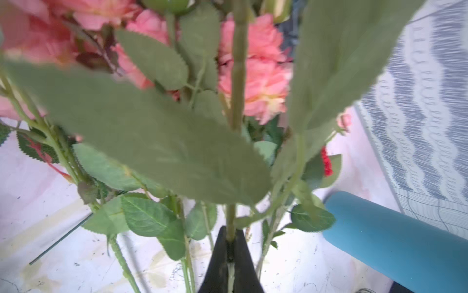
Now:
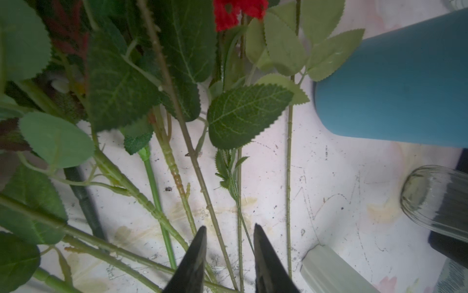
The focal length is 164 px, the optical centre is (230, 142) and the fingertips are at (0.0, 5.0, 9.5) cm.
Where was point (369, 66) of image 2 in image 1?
[359, 215]
